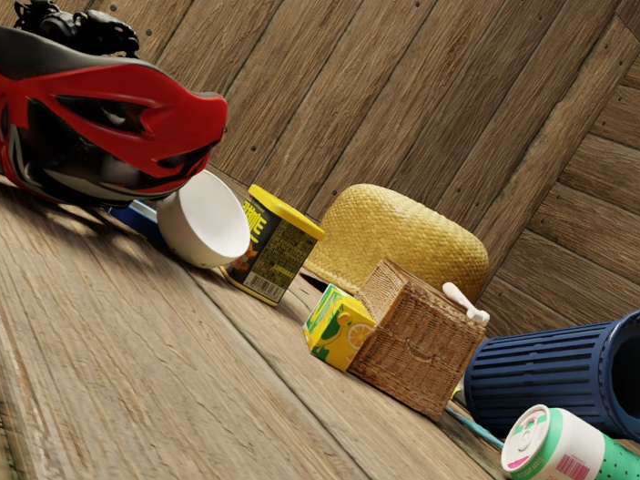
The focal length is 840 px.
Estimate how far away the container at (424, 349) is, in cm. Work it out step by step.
Edge pixels: (355, 295), (468, 363)
Real size ≈ 14.8 cm
Size in the image = √((468 - 355)² + (363 - 295)²) = 132 px
Distance = focal length · real size / size in the image = 840 · 14.8 / 132 = 94.2 cm
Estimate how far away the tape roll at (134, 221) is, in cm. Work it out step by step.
Edge pixels: (106, 208), (162, 242)
Real size ≈ 7.1 cm
Size in the image = √((162 - 106)² + (242 - 208)²) = 66 px
Distance = focal length · real size / size in the image = 840 · 7.1 / 66 = 90.4 cm
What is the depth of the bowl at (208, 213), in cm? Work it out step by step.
Edge pixels: (178, 189), (231, 262)
Real size ≈ 9.4 cm
Size in the image = √((231 - 178)² + (262 - 189)²) = 90 px
Distance = focal length · real size / size in the image = 840 · 9.4 / 90 = 87.7 cm
